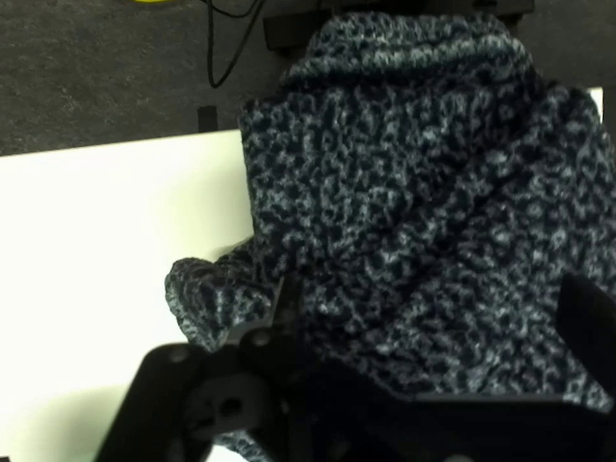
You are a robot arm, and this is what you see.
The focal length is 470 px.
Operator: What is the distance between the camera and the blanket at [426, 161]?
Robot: Somewhere near 30.6 cm.
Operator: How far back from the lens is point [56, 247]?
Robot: Maybe 45.1 cm.
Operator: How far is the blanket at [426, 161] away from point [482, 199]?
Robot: Around 4.8 cm.
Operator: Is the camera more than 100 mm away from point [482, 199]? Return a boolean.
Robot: true
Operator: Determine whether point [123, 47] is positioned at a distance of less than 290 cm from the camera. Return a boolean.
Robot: true
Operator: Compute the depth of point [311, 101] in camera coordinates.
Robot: Somewhere near 31.3 cm.
